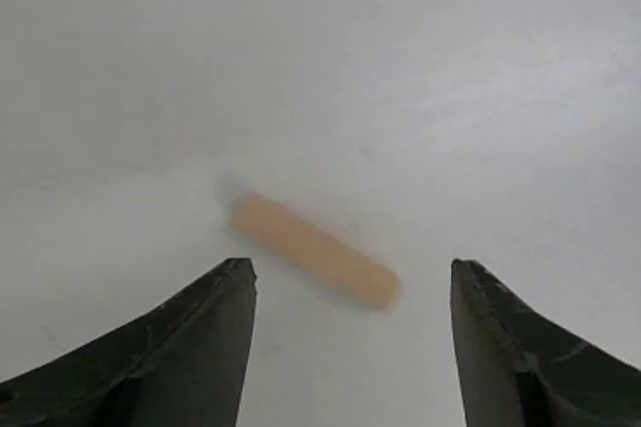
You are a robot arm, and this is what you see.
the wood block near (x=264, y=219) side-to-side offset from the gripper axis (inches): left 1.7
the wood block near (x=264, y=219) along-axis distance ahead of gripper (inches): 3.8
